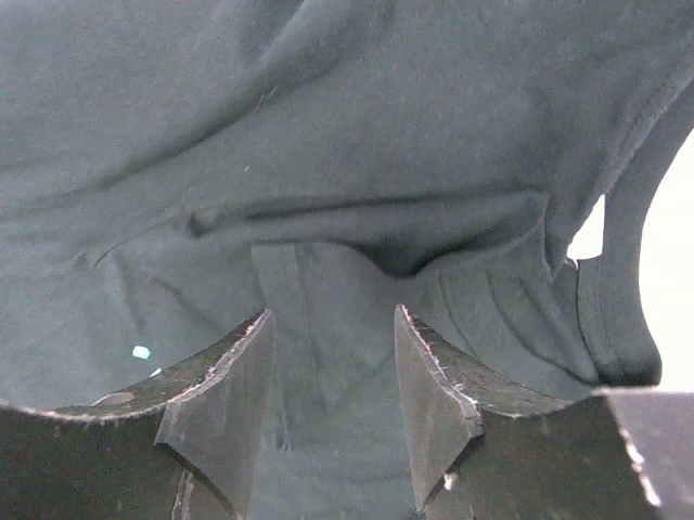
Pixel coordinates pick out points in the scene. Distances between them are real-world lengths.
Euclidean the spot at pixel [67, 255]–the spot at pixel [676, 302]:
308 mm
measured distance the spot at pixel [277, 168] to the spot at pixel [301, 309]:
71 mm
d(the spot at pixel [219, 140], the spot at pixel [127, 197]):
59 mm
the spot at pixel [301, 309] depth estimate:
219 mm
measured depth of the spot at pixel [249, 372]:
111 mm
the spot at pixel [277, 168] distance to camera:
199 mm
